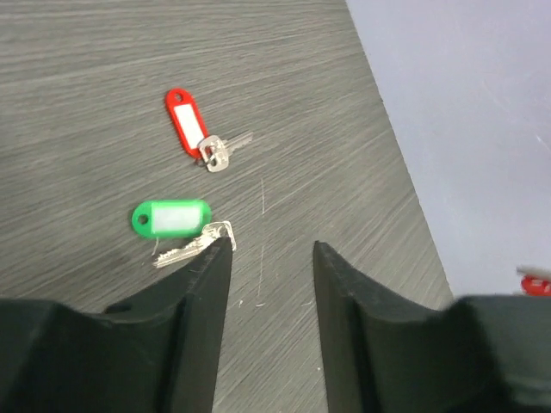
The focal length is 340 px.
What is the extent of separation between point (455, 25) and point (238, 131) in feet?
0.97

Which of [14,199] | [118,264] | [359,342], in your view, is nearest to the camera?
[359,342]

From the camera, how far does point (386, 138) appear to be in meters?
0.40

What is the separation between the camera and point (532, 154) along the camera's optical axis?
0.38 metres

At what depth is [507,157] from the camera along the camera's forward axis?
391 mm

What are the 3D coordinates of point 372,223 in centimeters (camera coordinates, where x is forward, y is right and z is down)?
(34.9, 10.0, 1.6)

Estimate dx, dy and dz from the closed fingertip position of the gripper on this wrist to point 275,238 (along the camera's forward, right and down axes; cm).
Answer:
(11.1, 0.3, 0.7)

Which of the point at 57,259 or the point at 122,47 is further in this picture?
the point at 122,47

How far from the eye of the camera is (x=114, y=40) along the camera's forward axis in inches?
7.92

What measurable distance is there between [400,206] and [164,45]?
296 mm

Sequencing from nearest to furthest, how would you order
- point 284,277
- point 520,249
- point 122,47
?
point 122,47 → point 284,277 → point 520,249

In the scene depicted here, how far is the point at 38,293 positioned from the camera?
0.16 m

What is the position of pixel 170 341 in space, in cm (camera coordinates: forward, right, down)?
(6.5, -2.0, 2.6)

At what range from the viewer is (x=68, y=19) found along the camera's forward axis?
186mm

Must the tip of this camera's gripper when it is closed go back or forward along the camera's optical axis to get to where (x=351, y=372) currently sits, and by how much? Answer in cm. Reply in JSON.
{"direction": "back", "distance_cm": 7.4}

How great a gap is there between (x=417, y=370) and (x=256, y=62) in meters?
0.27

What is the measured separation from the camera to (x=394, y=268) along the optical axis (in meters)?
0.36

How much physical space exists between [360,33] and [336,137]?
15.8 cm

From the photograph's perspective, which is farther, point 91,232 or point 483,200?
point 483,200

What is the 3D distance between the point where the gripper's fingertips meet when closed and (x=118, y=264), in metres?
0.09

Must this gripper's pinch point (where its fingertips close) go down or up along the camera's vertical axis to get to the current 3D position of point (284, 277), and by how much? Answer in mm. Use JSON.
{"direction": "down", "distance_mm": 36}

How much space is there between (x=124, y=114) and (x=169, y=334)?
0.561ft

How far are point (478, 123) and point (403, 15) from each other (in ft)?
0.51

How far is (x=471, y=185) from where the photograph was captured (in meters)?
0.43

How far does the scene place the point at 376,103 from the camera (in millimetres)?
393

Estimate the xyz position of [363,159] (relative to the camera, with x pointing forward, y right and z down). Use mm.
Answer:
(356, 93, -51)

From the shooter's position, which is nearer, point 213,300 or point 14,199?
point 213,300
